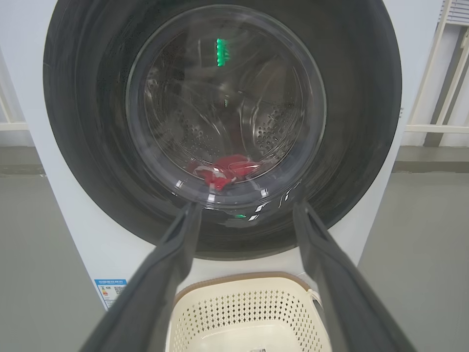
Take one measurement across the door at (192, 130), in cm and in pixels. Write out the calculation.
True size ~ 48.5 cm
Edges: (52, 130), (394, 130)
Size in pixels = 394 - 52 = 342 px
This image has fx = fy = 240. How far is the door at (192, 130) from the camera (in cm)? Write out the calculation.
Depth = focal length * true size / size in pixels = 240 * 48.5 / 342 = 34.0 cm
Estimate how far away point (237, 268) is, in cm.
52.6
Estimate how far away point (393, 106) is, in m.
0.320
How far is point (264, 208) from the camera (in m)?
0.447
